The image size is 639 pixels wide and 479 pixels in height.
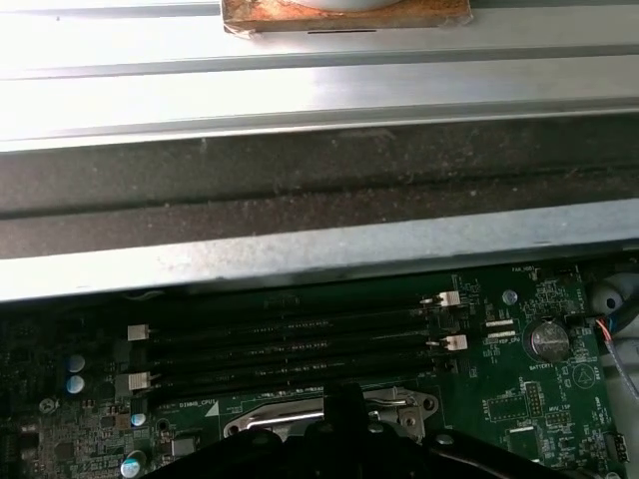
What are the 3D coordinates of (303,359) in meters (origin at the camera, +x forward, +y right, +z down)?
(0.190, -0.008, 0.055)

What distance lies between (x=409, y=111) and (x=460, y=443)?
19.9 cm

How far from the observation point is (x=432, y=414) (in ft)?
0.630

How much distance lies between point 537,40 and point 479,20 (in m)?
0.041

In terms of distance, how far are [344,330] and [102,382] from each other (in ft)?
0.381

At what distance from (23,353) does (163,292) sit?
0.069m

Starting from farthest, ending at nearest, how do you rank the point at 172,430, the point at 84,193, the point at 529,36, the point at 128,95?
the point at 529,36
the point at 128,95
the point at 172,430
the point at 84,193

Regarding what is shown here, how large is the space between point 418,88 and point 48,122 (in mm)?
222

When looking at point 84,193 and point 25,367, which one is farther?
point 25,367

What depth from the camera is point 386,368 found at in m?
0.192

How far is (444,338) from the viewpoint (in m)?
0.187

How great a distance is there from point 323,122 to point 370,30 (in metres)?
0.071

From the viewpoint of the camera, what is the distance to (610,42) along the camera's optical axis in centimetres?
26.5

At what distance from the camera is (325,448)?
0.097m

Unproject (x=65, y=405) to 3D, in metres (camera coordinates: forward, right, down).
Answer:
(0.179, -0.117, 0.074)

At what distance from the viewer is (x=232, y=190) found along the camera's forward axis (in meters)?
0.050

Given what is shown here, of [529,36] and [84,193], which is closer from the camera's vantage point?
[84,193]

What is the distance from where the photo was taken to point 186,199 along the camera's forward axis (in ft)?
0.162

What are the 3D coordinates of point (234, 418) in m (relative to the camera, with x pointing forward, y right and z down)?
(0.183, -0.040, 0.081)

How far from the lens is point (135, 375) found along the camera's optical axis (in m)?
0.165

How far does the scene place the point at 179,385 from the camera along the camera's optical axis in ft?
0.599

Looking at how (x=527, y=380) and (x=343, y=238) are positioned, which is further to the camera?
(x=527, y=380)

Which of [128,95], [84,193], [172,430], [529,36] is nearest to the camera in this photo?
[84,193]
